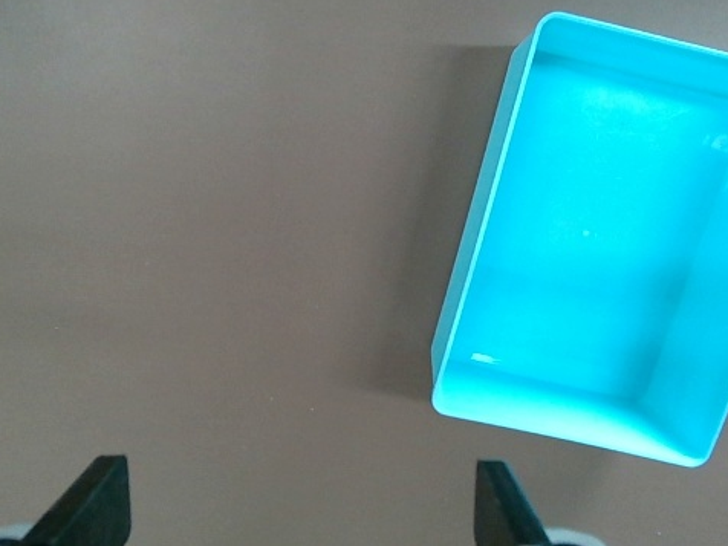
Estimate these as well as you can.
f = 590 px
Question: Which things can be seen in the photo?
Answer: An empty bright blue plastic bin and two black gripper fingers are in view over a plain brownish-grey surface.

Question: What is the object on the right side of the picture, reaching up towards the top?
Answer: An empty blue plastic bin

Question: What's the camera's distance to the spot at pixel (704,214)? Report lengths in inches. Tell me briefly.
Answer: 21.8 inches from the camera.

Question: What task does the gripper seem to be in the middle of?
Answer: The open gripper is held above a surface near an empty container, but the exact task isn't clear.

Question: What is the distance between the camera and the bin at (633,347)? Report lengths in inches. Tell me briefly.
Answer: 23.0 inches or so.

Question: How much distance separates the camera from the spot at pixel (361,247)? Report lengths in inches. Answer in a sentence.
Answer: It's 22.1 inches away.

Question: Can you tell if the spot at pixel (546,29) is closer to the camera than the spot at pixel (98,113)? Return a boolean.
Answer: True

